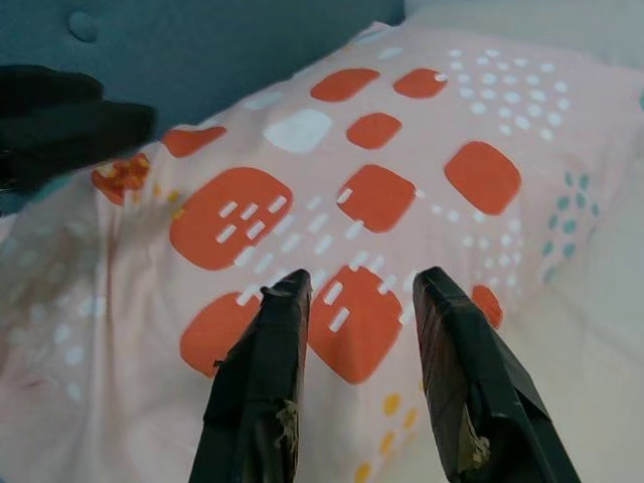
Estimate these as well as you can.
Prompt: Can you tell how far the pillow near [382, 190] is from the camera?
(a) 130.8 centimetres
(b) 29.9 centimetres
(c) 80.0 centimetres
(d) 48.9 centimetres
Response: b

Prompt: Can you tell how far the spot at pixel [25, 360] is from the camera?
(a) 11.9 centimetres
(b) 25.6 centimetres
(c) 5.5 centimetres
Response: b

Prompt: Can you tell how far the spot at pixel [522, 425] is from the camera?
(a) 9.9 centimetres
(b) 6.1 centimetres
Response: b

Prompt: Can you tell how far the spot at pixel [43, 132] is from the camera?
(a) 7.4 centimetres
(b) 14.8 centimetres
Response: b

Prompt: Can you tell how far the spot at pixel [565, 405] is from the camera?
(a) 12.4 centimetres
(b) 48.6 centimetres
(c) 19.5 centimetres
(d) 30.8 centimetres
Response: d

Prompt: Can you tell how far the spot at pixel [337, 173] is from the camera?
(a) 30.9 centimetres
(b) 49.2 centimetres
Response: a

